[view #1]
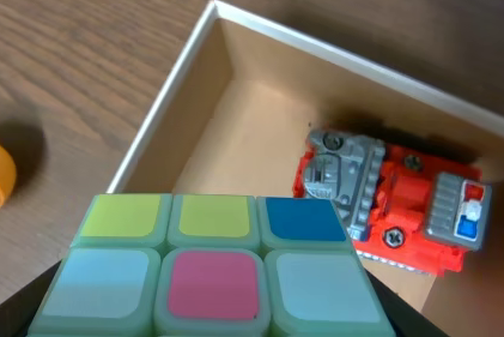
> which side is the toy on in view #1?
right
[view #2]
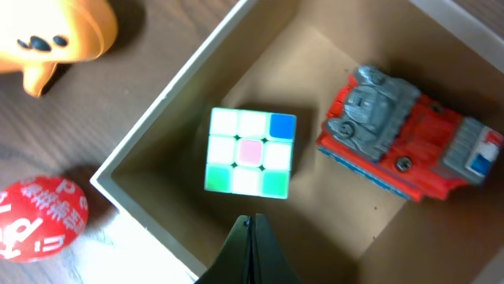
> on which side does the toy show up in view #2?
right
